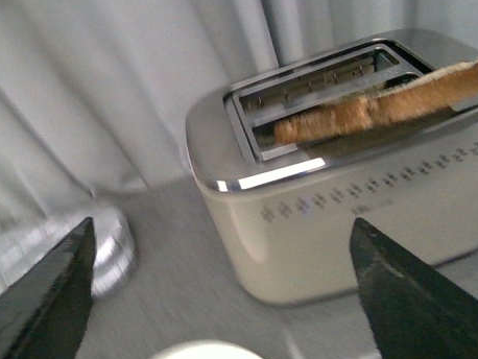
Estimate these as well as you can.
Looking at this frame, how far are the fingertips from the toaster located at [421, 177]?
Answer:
about 28.5cm
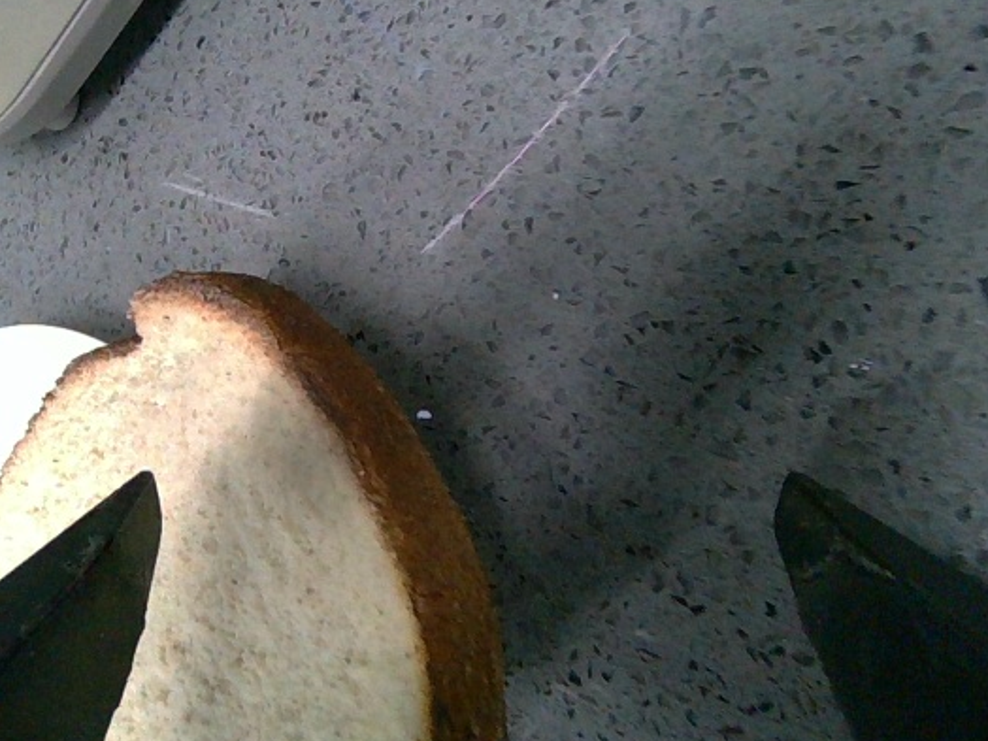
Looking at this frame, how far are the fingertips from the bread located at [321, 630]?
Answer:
about 2.5cm
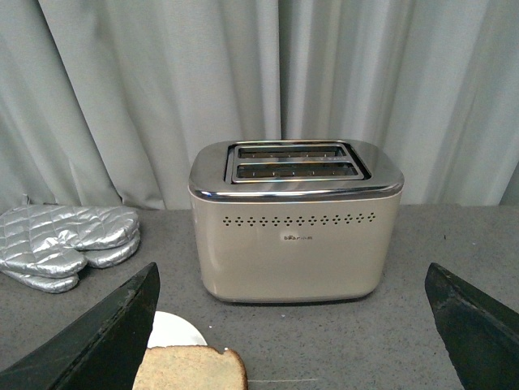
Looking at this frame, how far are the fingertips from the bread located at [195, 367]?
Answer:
about 29.2cm
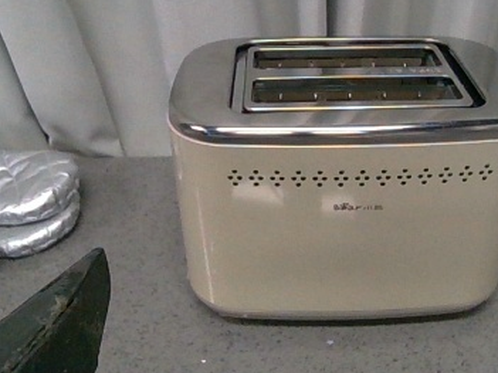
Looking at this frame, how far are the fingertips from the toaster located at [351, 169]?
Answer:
about 25.2cm
